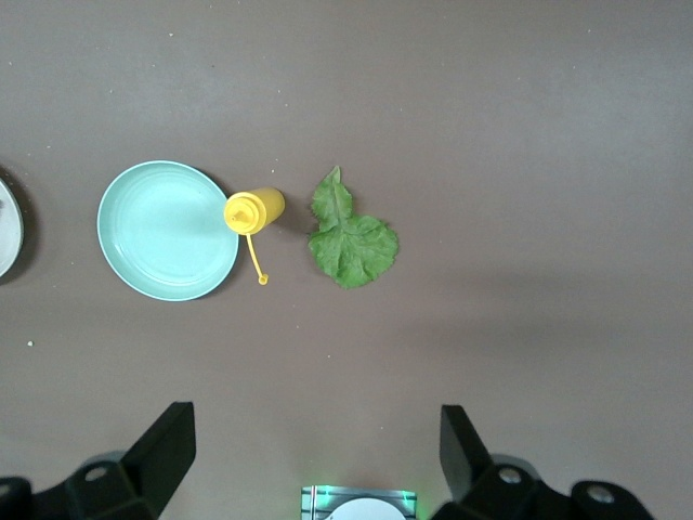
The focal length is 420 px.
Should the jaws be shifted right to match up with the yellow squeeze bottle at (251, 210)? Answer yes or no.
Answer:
no
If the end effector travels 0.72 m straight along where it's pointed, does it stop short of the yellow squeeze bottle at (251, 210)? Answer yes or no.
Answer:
no
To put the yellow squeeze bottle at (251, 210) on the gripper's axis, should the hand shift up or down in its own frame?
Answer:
up
